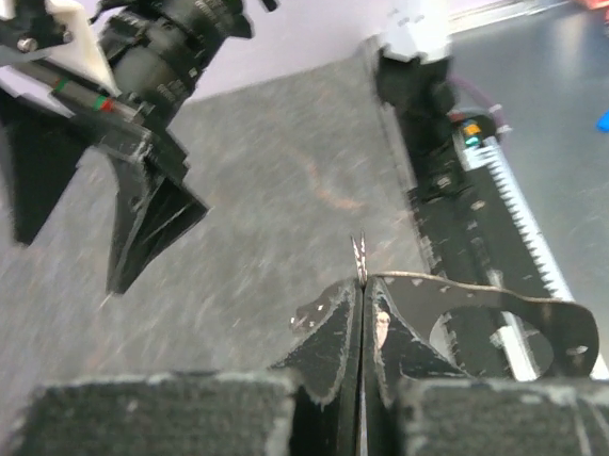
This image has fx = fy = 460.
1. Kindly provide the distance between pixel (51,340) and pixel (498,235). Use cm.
55.1cm
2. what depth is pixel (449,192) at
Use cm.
55.0cm
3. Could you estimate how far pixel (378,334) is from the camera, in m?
0.098m
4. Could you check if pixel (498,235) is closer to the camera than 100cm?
Yes
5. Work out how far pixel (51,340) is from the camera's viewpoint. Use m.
0.607m
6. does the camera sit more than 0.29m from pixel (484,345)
Yes
